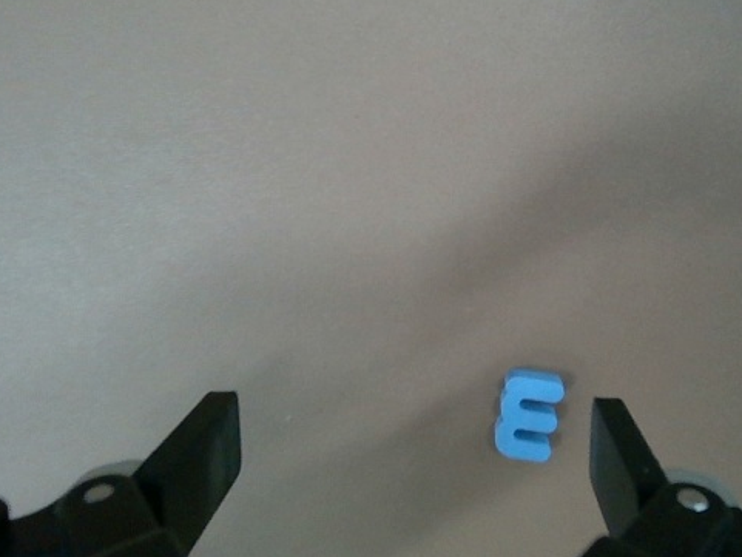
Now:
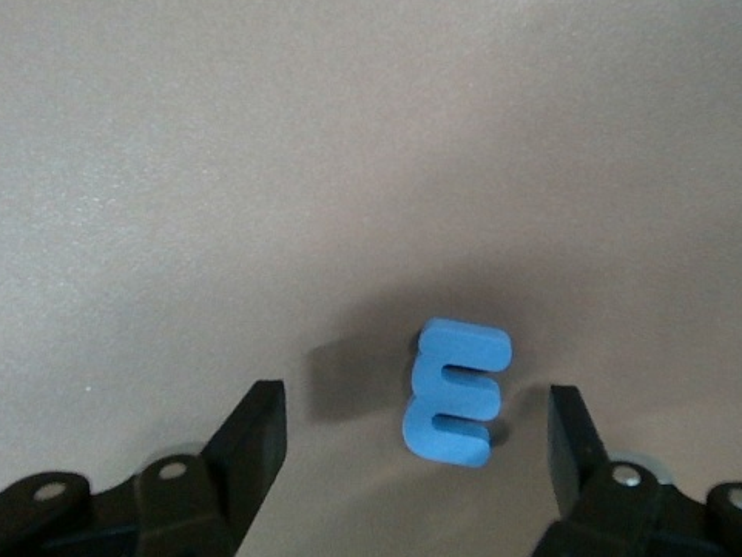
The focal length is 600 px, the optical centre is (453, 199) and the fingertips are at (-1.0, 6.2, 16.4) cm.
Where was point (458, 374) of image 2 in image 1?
[530, 404]
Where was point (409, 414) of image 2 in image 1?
[499, 429]
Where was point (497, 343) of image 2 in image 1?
[556, 385]
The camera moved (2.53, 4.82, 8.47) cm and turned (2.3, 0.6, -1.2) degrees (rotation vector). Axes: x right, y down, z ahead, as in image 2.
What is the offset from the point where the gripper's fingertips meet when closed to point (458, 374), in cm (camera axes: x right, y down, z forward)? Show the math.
Same point in image 1: (530, 404)
Lens distortion: small
With the camera's turn undone = (530, 404) rotated by (-2.3, -0.6, 1.2) degrees = (520, 433)
Disparity in x = 520 - 458 = 62 px
Pixels from centre = 520 - 453 = 67 px
Depth = (focal length × move right - pixels from centre × move ahead) / disparity = (600 × 2.53 - 67 × 8.47) / 62 = (1518 - 567.49) / 62 = 950.51 / 62 = 15.3 cm
Right of the camera = (x - centre x) × depth / focal length = (458 - 453) × 15.3 / 600 = 0.1 cm
Down from the camera = (y - centre y) × depth / focal length = (374 - 199) × 15.3 / 600 = 4.5 cm
From the fingertips = (right, down, depth) - fingertips = (0.1, 4.5, 15.3) - (-1.0, 6.2, 16.4) = (1.1, -1.7, -1.1) cm
Between the fingers? maybe
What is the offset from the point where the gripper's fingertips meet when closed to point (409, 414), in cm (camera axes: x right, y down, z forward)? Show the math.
Same point in image 1: (499, 429)
Lens distortion: small
With the camera's turn undone = (499, 429) rotated by (-2.3, -0.6, 1.2) degrees = (488, 458)
Disparity in x = 488 - 409 = 79 px
Pixels from centre = 488 - 453 = 35 px
Depth = (focal length × move right - pixels from centre × move ahead) / disparity = (600 × 2.53 - 35 × 8.47) / 79 = (1518 - 296.45) / 79 = 1221.55 / 79 = 15.5 cm
Right of the camera = (x - centre x) × depth / focal length = (409 - 453) × 15.5 / 600 = -1.1 cm
Down from the camera = (y - centre y) × depth / focal length = (414 - 199) × 15.5 / 600 = 5.6 cm
From the fingertips = (right, down, depth) - fingertips = (-1.1, 5.6, 15.5) - (-1.0, 6.2, 16.4) = (-0.1, -0.6, -0.9) cm
Between the fingers? yes
